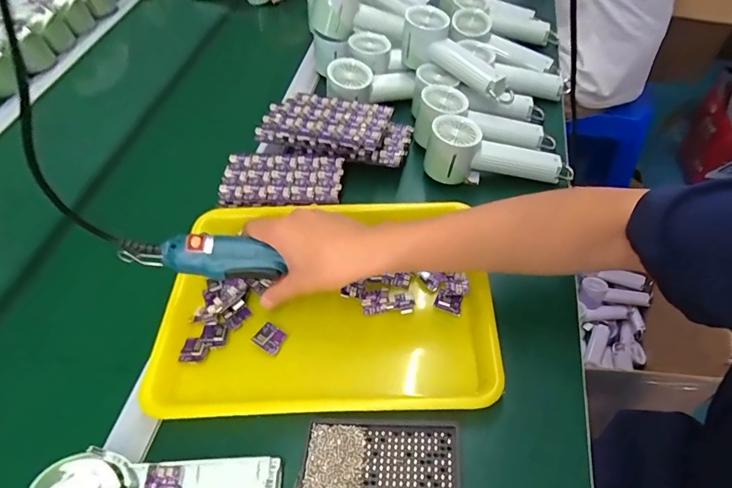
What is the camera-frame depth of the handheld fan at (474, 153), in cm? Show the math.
Opposite edges: (423, 170), (570, 171)
True span across the view ~ 19.3 cm
Span in the image = sqrt((570 - 423)**2 + (171 - 170)**2) = 147 px
Focal length ~ 420 px
Distance from the camera = focal length * true span / span in the image = 420 * 19.3 / 147 = 55.1 cm
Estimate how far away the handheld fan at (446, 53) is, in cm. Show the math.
Opposite edges: (402, 41), (504, 79)
True span across the view ~ 15.3 cm
Span in the image = sqrt((504 - 402)**2 + (79 - 41)**2) = 109 px
Distance from the camera = focal length * true span / span in the image = 420 * 15.3 / 109 = 59.0 cm
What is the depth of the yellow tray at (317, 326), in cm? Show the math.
Opposite edges: (143, 376), (504, 364)
True span across the view ~ 39.5 cm
Span in the image = sqrt((504 - 143)**2 + (376 - 364)**2) = 361 px
Distance from the camera = focal length * true span / span in the image = 420 * 39.5 / 361 = 46.0 cm
